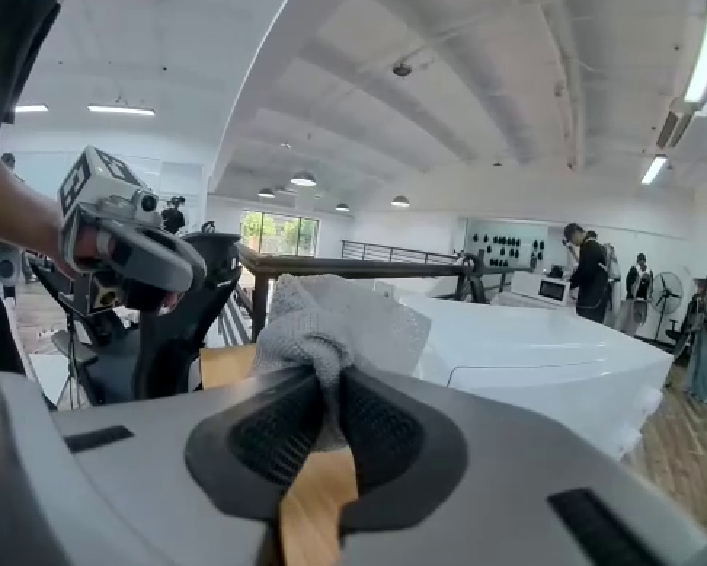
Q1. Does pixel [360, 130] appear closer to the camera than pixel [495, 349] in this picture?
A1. no

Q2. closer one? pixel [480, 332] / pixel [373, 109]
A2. pixel [480, 332]

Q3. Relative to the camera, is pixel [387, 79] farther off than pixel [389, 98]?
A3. no

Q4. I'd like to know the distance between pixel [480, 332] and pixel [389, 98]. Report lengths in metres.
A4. 4.49

